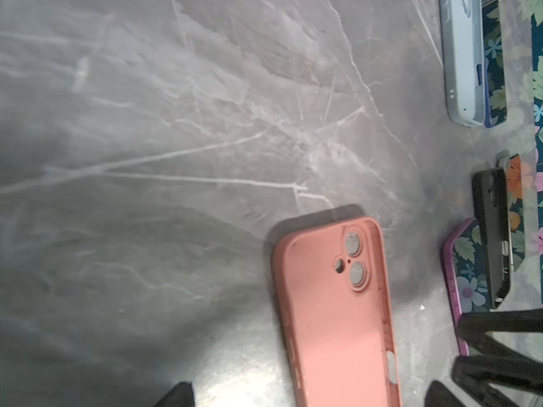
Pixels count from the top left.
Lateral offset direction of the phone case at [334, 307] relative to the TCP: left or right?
right
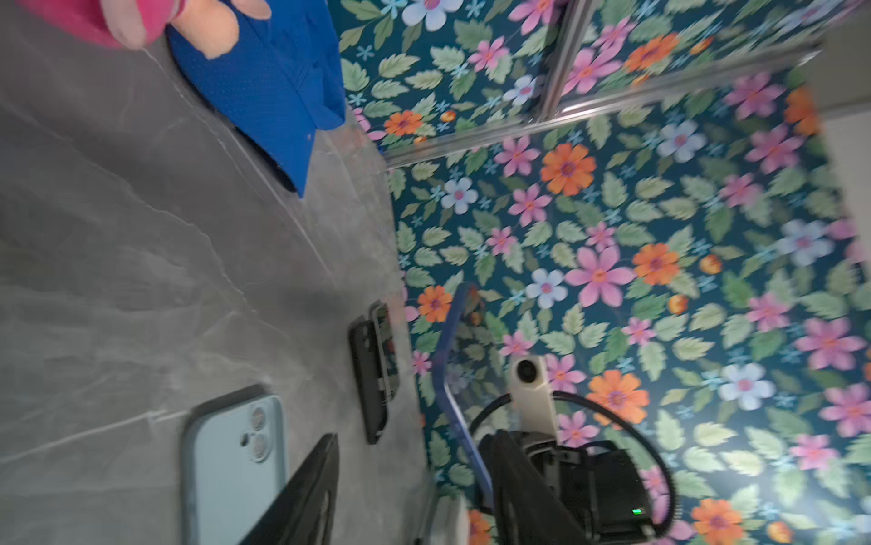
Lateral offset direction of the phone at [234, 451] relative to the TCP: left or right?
left
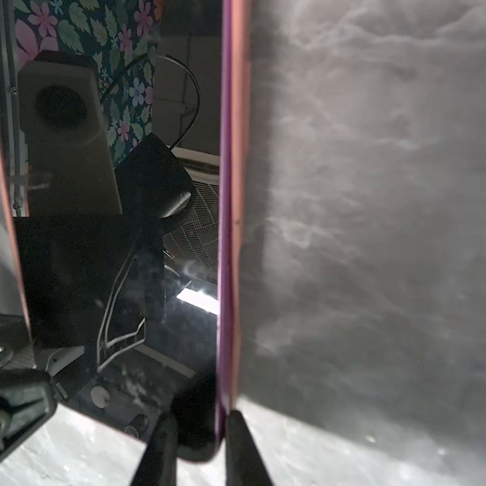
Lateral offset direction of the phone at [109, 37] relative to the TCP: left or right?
left
